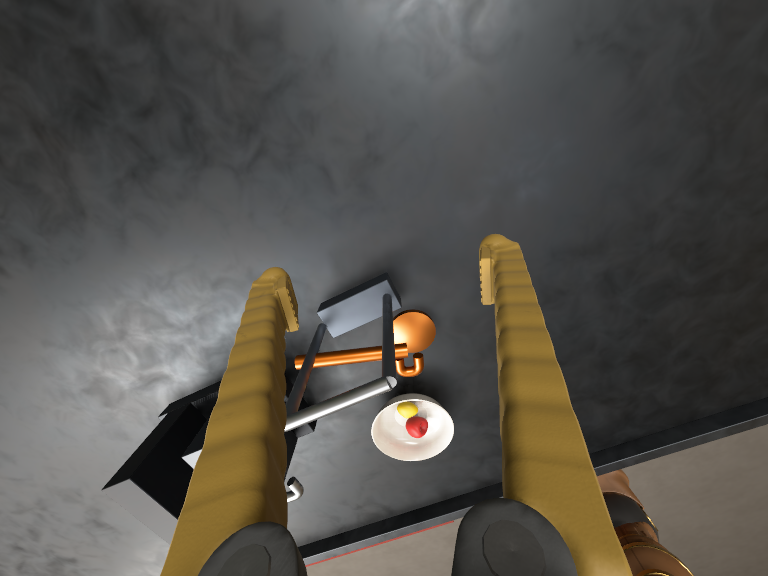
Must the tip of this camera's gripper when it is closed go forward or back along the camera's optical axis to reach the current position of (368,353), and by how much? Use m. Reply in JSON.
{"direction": "forward", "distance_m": 0.214}

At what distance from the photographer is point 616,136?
46.3cm

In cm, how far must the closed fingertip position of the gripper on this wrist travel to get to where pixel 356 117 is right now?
33.3

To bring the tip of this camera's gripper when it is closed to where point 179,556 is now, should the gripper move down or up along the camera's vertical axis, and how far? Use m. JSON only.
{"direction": "down", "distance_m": 0.062}

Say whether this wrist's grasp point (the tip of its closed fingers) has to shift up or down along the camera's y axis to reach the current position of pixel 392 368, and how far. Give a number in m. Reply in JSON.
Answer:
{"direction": "down", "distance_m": 0.097}

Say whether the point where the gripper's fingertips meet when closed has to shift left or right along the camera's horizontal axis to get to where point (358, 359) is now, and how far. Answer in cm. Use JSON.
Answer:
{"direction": "left", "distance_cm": 3.9}

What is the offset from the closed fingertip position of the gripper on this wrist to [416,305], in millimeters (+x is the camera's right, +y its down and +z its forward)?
(61, 43, 337)

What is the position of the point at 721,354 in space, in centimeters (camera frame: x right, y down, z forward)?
(68.5, 13.5, 61.3)

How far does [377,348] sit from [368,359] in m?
0.021

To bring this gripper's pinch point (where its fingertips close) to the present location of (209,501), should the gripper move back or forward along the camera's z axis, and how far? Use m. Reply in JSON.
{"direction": "back", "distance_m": 0.165}

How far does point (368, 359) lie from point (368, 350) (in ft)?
0.043

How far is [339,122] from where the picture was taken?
456 millimetres

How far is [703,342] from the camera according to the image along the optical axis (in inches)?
23.70

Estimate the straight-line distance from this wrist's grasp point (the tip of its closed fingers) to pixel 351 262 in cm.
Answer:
31.3

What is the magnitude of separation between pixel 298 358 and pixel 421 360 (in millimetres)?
186

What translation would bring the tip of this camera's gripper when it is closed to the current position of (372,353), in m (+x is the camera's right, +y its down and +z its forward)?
(-0.018, 0.107, 0.214)

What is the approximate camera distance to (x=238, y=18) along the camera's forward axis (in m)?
0.409

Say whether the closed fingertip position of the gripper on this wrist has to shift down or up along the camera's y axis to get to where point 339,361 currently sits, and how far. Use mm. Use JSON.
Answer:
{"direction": "down", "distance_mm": 119}

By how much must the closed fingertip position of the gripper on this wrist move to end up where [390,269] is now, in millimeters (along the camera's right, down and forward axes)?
(11, -24, 310)

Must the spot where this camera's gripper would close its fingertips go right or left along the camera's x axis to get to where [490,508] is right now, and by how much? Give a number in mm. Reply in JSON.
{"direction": "right", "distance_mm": 19}
